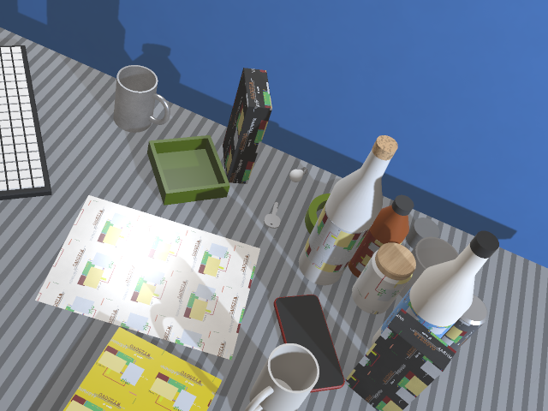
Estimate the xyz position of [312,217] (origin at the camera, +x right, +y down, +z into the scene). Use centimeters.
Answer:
(6.5, 2.1, 114.4)

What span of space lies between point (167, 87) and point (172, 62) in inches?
3.08

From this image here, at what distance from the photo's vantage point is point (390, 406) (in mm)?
952

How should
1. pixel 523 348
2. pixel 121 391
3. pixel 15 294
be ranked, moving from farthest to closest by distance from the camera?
pixel 523 348 > pixel 15 294 > pixel 121 391

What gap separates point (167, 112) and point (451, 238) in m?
0.563

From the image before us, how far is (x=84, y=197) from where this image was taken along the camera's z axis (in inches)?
42.66

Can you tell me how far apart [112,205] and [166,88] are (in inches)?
22.55

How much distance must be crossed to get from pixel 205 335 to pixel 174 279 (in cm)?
10.5

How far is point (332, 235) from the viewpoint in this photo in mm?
997

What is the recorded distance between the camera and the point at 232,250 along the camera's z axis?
1091 millimetres

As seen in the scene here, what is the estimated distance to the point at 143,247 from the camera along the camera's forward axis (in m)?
1.051

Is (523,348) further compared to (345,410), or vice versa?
(523,348)

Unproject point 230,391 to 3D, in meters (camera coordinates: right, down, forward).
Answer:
(-0.061, 0.263, 0.940)

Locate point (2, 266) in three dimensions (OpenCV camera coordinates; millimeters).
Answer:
(-400, 90, 972)

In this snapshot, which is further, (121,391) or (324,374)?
(324,374)

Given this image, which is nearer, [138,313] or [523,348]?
[138,313]

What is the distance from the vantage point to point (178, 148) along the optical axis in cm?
118.5

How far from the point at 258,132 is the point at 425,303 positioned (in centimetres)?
38.9

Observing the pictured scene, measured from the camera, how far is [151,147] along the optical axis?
3.753ft

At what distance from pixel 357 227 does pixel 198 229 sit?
0.915 feet

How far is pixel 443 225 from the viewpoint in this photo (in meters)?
1.243

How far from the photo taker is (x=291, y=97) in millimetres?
1478

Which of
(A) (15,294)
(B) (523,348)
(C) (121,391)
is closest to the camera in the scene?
(C) (121,391)
